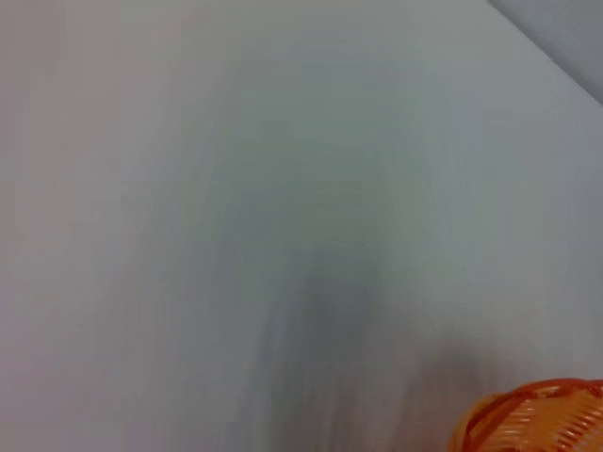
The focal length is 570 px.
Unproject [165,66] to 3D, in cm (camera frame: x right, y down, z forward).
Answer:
(-4.5, -5.6, 19.8)

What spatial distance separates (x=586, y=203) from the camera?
390 millimetres

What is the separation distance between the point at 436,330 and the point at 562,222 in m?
0.157

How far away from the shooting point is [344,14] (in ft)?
0.893

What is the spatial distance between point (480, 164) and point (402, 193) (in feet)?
0.249

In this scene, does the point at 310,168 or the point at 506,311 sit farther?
the point at 506,311

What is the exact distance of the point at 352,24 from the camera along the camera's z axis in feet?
0.901

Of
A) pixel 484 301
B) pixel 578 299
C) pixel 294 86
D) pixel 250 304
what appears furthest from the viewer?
pixel 578 299

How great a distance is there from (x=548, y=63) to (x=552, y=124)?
0.182 feet

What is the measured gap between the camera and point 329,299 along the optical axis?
21.5 cm

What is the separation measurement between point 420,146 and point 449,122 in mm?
35

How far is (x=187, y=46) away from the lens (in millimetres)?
207

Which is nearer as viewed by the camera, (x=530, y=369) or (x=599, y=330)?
(x=530, y=369)

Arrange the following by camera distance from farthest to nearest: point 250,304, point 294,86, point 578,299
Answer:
point 578,299
point 294,86
point 250,304

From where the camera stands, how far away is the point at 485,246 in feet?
0.966

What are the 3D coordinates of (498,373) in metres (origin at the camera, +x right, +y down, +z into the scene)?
(0.095, 0.068, 0.272)

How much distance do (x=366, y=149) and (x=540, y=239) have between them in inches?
5.59

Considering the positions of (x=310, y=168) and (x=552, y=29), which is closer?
(x=310, y=168)

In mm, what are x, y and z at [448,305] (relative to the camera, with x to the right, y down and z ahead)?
(70, 35, 261)

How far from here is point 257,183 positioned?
209 mm

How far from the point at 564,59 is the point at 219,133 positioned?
320 mm

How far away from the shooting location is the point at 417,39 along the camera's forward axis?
1.011ft

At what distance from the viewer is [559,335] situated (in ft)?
1.041
